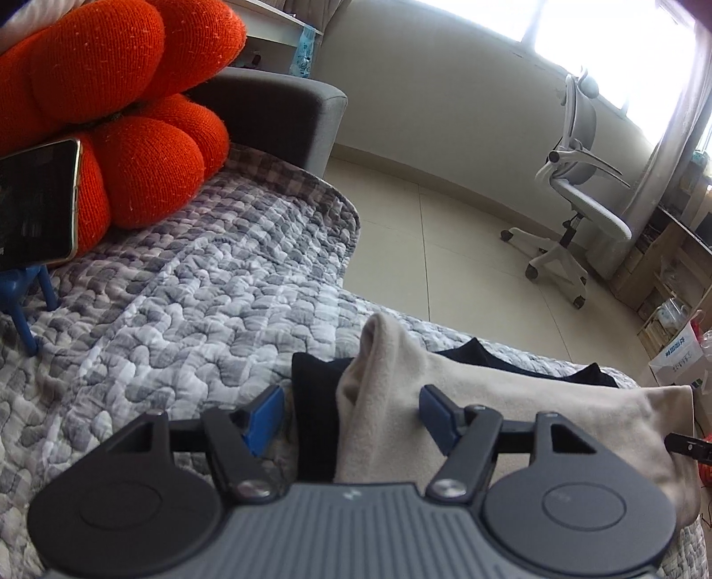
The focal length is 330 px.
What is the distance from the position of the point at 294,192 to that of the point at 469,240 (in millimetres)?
1222

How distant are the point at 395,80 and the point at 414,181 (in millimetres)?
621

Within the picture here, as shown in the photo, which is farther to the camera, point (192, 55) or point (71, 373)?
point (192, 55)

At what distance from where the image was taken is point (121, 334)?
17.0cm

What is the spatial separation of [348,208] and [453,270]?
0.840 metres

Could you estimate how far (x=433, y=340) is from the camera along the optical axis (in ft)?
0.879

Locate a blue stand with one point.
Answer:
(13, 286)

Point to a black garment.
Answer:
(311, 401)

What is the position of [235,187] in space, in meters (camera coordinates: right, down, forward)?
(-0.144, -0.156, 0.375)

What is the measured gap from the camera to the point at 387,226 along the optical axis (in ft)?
4.326

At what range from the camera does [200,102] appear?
1.219 ft

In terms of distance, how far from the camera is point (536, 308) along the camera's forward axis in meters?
1.202

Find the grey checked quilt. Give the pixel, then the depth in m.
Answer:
[200, 311], 0.213 m

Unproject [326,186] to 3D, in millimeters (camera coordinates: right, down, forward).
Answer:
(-35, -180, 448)

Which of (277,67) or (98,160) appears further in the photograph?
(277,67)

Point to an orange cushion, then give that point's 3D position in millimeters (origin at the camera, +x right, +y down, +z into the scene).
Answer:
[133,112], at (-236, -218, 253)

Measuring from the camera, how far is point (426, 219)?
4.916 ft

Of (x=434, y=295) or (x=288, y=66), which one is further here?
(x=288, y=66)

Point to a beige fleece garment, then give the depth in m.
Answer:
[511,401], 0.183 m

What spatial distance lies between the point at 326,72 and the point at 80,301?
1.871 metres

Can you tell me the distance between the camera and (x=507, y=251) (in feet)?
5.015

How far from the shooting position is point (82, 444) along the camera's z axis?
11.7 centimetres
